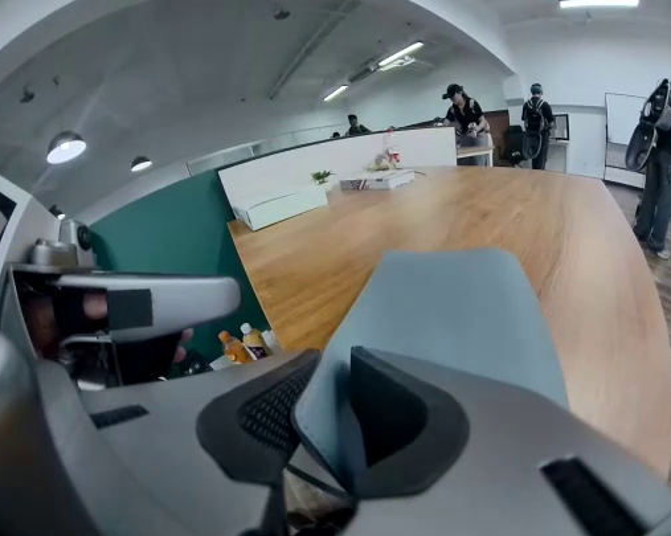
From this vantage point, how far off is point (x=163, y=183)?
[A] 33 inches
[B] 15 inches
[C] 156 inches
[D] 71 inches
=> [C]
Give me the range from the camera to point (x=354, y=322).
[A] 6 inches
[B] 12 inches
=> [A]
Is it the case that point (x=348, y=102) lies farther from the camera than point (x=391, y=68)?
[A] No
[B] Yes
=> [B]
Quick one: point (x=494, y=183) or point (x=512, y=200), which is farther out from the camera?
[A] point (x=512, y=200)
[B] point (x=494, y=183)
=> [B]
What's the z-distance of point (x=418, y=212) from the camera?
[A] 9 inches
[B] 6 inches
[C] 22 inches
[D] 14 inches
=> [D]
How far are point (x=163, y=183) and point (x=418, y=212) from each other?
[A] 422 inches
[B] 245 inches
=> [B]
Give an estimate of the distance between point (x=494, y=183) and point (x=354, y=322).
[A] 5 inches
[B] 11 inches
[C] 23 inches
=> [C]
